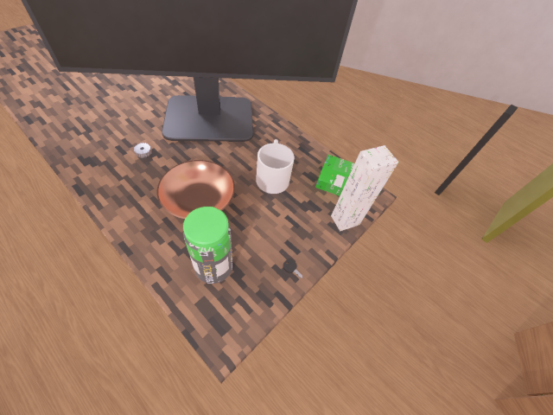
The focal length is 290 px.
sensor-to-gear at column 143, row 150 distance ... 66 centimetres
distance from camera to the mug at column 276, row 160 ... 66 centimetres
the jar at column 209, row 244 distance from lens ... 40 centimetres
